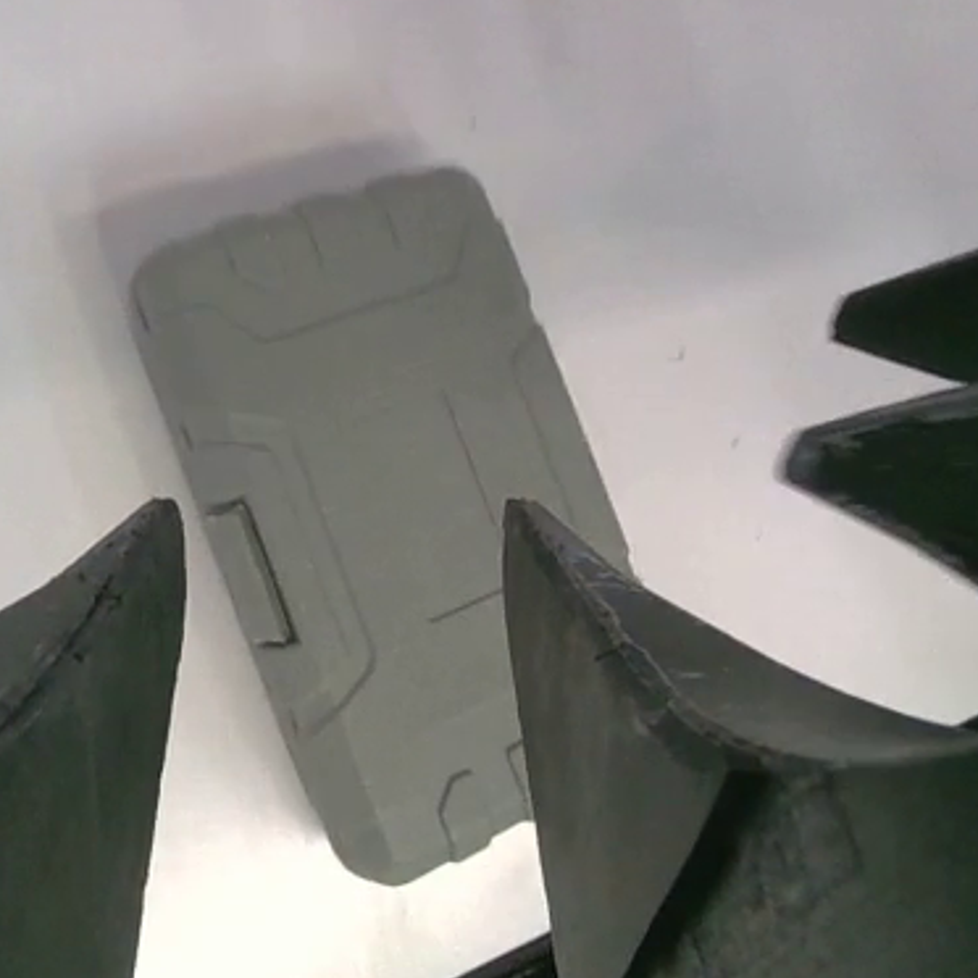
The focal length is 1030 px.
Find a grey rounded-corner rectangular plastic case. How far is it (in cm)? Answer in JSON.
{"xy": [353, 366], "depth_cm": 31.0}
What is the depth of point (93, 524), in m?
0.321
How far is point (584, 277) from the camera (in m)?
0.392
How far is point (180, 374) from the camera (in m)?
0.301
